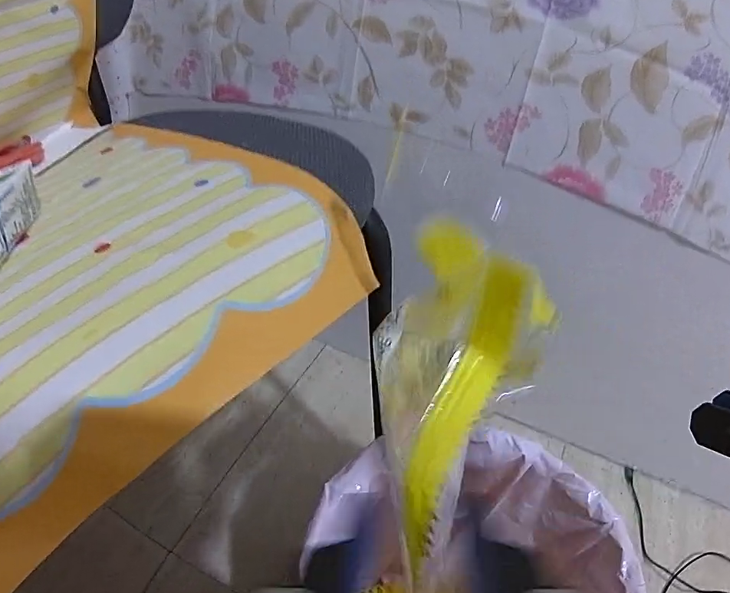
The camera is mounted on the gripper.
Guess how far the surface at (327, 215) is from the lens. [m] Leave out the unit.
0.269
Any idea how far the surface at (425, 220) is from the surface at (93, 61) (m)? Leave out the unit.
0.470
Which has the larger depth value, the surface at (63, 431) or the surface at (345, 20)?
surface at (345, 20)
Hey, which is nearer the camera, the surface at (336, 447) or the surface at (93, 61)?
surface at (93, 61)
